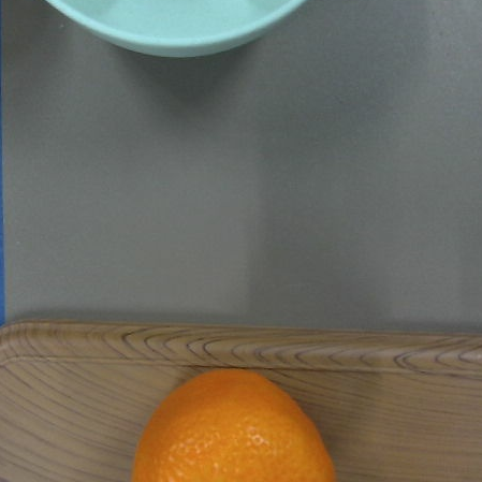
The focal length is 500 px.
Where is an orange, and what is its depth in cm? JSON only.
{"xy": [229, 425], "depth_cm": 16.2}
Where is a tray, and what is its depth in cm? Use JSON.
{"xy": [57, 398], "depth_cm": 20.6}
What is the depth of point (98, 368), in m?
0.206
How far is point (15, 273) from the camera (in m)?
0.219
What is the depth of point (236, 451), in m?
0.159
